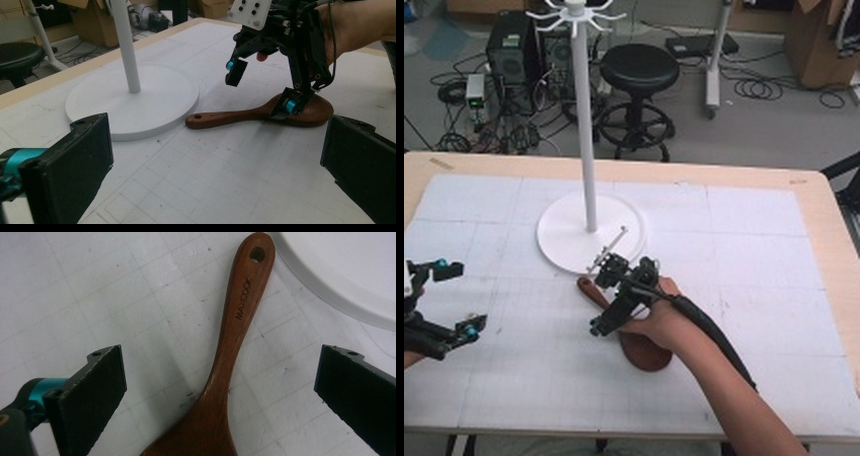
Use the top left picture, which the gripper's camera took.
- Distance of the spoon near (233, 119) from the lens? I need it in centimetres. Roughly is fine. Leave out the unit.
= 32
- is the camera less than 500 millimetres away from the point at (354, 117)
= Yes
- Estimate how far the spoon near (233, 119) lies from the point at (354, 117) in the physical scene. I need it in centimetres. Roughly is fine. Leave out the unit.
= 20
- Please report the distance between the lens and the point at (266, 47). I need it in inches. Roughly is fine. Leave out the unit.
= 11
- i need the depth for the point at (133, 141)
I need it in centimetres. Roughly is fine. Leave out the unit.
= 29
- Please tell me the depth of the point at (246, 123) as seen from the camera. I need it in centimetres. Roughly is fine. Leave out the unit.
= 33
